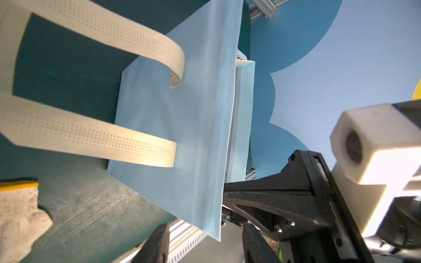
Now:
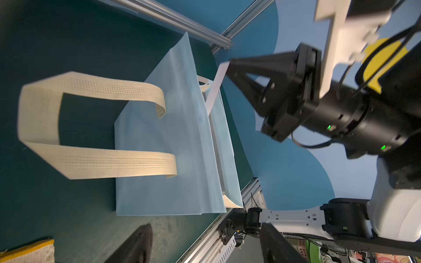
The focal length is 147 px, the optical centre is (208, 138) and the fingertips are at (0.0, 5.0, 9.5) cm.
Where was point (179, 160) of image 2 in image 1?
[180, 149]
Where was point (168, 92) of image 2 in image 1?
[191, 58]
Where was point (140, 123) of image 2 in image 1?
[148, 85]
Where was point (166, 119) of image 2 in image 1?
[179, 93]
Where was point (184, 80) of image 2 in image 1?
[217, 50]
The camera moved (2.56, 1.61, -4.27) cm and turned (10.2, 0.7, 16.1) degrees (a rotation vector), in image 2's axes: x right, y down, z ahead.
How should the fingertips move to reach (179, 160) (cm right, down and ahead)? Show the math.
Same point in image 1: (180, 149)
Lens distortion: small
With the camera's turn undone = (180, 149) rotated by (-10.2, -0.7, -16.1) degrees = (185, 184)
Disparity in y = 184 − 160 = 24 px
Pixels from centre = 184 − 138 = 46 px
Depth = (focal length × move down − pixels from centre × move ahead) / disparity = (147 × 1.61 − 46 × (-4.27)) / 24 = (236.67 − (-196.42)) / 24 = 433.09 / 24 = 18.0 cm
Right of the camera ≈ -3.5 cm
Down from the camera ≈ 2.5 cm
Offset = (right, down, depth) − fingertips = (-3.5, 2.5, 18.0) − (0.0, 5.0, 9.5) = (-3.5, -2.5, 8.5) cm
Between the fingers? no
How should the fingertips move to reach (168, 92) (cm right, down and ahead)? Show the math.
Same point in image 1: (191, 58)
Lens distortion: small
With the camera's turn undone = (191, 58) rotated by (-10.2, -0.7, -16.1) degrees = (174, 96)
Disparity in x = 174 − 168 = 6 px, too small to triangulate
Estimated depth ≈ 20.0 cm
Right of the camera ≈ -5.4 cm
Down from the camera ≈ -5.9 cm
Offset = (right, down, depth) − fingertips = (-5.4, -5.9, 20.0) − (0.0, 5.0, 9.5) = (-5.4, -10.9, 10.5) cm
Between the fingers? no
